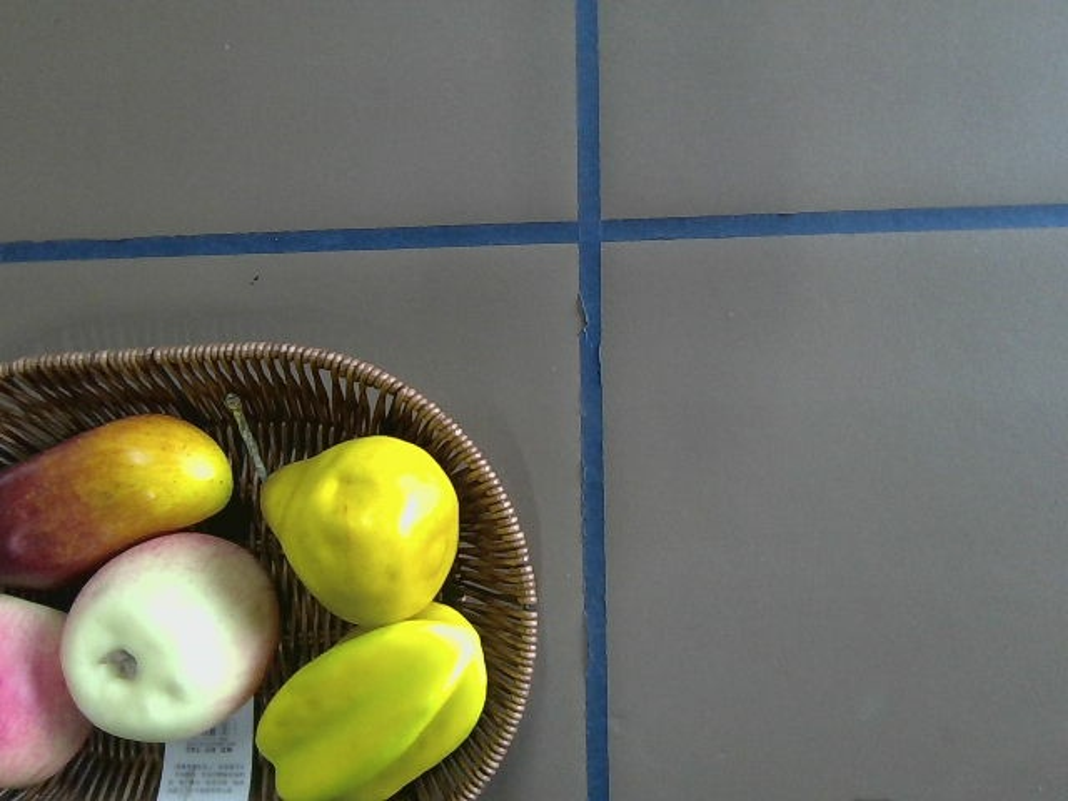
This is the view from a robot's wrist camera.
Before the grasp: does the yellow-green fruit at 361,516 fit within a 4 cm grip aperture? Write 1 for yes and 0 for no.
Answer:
0
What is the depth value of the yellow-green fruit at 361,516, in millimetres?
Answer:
Roughly 283 mm.
